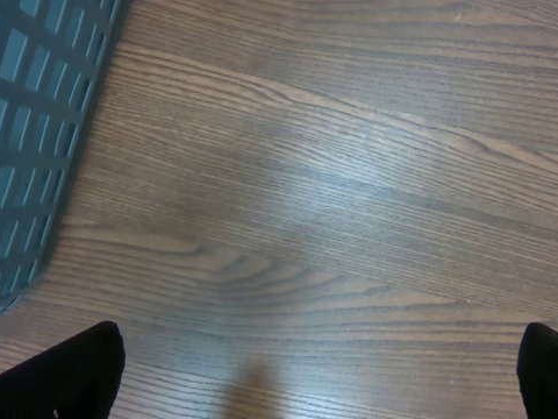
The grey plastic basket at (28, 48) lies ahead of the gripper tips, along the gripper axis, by 0.148 meters.
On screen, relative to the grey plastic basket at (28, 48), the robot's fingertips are lower.
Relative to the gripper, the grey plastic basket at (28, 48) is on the left.
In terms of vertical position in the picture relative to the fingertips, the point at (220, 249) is further up.
